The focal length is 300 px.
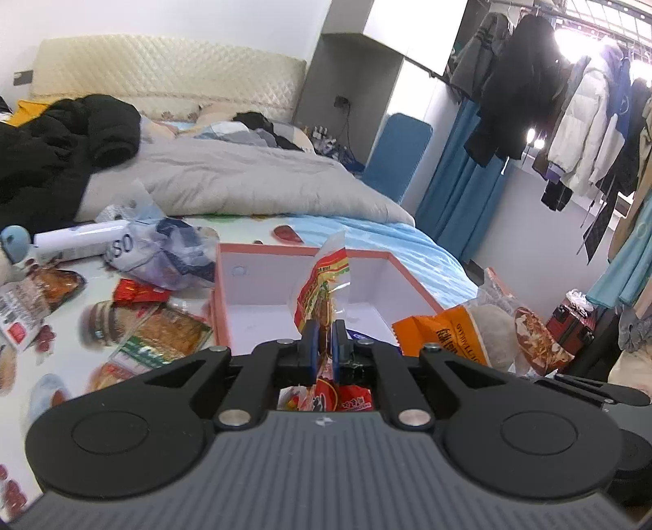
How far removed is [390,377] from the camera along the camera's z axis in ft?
0.25

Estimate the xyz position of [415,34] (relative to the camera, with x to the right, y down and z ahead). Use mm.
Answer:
(567, -1406, 1491)

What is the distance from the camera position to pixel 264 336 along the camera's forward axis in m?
0.45

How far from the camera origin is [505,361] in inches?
5.97

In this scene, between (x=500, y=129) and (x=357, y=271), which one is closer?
(x=357, y=271)

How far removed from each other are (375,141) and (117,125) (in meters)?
1.63

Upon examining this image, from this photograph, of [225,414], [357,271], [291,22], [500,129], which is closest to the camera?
[225,414]

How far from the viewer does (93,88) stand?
1167 mm

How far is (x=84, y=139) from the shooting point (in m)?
0.55

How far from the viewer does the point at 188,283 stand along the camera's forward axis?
0.46m

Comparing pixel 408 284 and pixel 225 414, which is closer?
pixel 225 414

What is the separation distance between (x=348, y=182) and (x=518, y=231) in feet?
5.32

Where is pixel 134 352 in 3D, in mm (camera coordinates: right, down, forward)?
(-250, 124, 327)

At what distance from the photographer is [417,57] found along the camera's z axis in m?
1.60

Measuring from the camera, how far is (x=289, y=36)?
5.415 feet

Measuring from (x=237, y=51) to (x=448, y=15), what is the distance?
56.68 inches

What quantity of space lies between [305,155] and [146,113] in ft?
3.62
